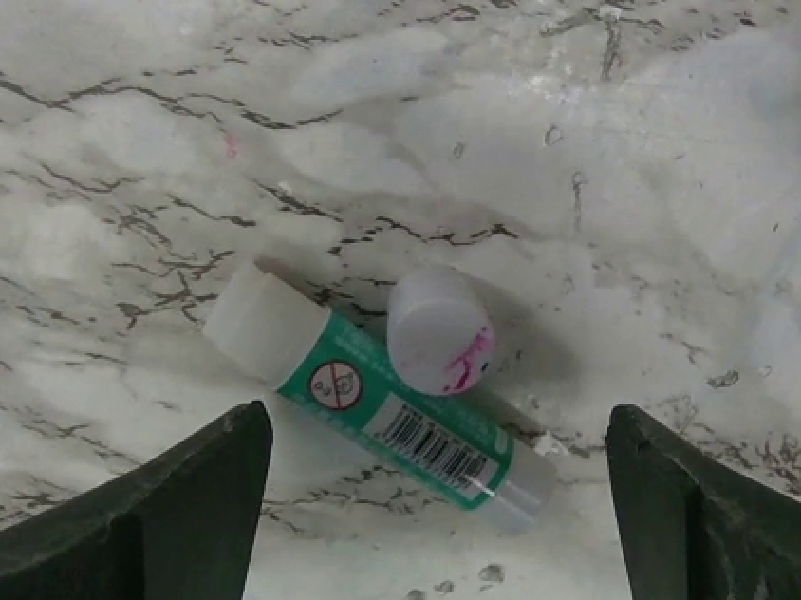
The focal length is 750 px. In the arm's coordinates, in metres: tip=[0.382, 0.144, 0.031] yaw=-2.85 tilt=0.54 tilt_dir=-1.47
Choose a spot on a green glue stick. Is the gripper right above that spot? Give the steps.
Green glue stick: pixel (279, 337)
Spot straight below the gripper: (436, 421)
Offset right in the image ≈ -0.029 m
Offset up in the image ≈ 0.020 m
Image right, in the arm's axes = (cos(yaw), sin(yaw)) = (cos(-2.85), sin(-2.85)) = (-0.958, -0.287)
Image up, in the arm's axes = (-sin(yaw), cos(yaw)) = (0.287, -0.958)
Move = offset right × image right + offset up × image up = -0.029 × (-0.958, -0.287) + 0.020 × (0.287, -0.958) = (0.034, -0.011) m
Target = tip + move = (0.382, 0.144) + (0.034, -0.011) = (0.416, 0.133) m
Length of the move = √(0.034² + (-0.011)²) = 0.036 m
Lined up (within 0.02 m)? 0.036 ≥ 0.02, so no
